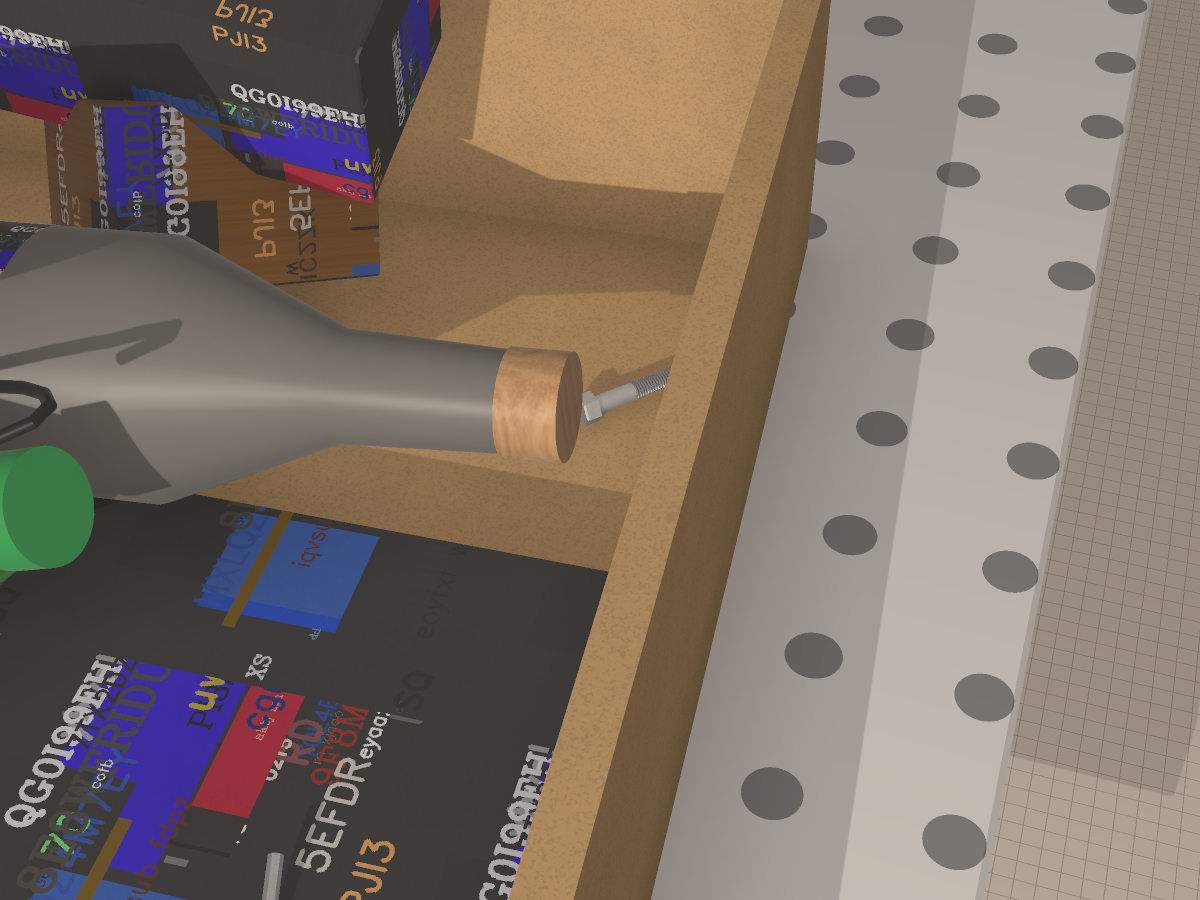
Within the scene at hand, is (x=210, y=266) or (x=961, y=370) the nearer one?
(x=210, y=266)

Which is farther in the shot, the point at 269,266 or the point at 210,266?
the point at 269,266

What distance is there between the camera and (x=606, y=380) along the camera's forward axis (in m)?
0.566

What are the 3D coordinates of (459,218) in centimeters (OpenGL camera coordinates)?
(-5.2, 8.6, -63.0)

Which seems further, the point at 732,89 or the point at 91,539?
the point at 732,89

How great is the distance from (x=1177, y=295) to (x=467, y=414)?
1.351 m

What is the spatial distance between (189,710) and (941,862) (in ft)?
0.659

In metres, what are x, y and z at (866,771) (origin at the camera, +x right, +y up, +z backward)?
(0.072, -0.087, -0.458)

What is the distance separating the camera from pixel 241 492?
53.1 centimetres

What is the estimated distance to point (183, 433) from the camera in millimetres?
446

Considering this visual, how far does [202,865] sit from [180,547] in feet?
0.350

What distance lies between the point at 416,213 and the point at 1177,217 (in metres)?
1.293

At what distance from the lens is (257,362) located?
44.5cm

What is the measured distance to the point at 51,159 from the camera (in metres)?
0.556

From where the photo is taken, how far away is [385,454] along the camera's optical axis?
542 mm

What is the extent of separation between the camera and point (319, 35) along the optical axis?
0.473m

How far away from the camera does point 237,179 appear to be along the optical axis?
53.1 cm
